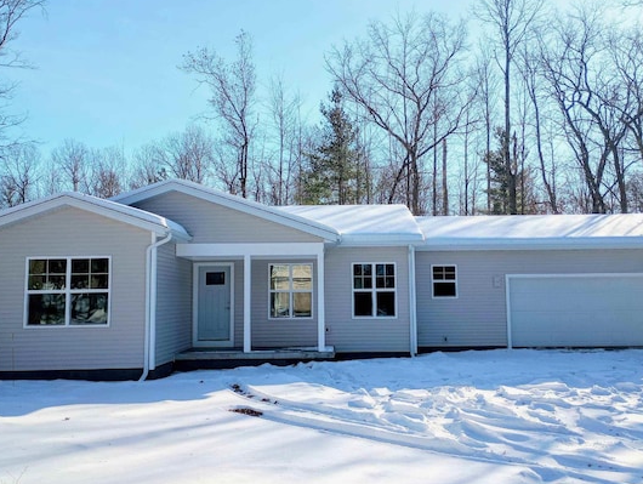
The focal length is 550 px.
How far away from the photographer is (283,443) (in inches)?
233

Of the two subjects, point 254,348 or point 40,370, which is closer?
point 40,370

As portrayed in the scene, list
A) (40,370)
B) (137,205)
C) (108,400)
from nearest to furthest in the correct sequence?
(108,400)
(40,370)
(137,205)

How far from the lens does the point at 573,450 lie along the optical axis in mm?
5559

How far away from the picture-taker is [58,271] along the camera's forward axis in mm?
10389

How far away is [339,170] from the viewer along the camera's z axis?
27040mm

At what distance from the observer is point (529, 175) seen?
2853 centimetres

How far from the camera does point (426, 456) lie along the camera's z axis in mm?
5464

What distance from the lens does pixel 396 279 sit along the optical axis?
12659 mm

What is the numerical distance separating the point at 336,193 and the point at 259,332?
50.1 ft

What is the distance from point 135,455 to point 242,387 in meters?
3.84

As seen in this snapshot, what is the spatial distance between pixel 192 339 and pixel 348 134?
1730 centimetres

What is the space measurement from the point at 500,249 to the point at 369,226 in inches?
131

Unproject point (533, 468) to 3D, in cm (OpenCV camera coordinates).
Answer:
(194, 207, 501)

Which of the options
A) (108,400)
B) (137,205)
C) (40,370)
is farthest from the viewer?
(137,205)

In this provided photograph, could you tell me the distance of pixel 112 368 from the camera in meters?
10.1

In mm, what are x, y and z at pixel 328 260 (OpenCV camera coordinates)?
(157, 422, 12810)

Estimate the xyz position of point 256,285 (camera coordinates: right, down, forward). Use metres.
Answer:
(-1.53, 1.03, 13.02)

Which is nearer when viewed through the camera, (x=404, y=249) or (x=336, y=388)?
(x=336, y=388)

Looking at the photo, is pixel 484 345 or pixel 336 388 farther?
pixel 484 345

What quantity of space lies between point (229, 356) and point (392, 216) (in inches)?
221

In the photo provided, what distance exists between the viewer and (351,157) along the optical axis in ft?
90.0

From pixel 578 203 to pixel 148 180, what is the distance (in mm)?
24346
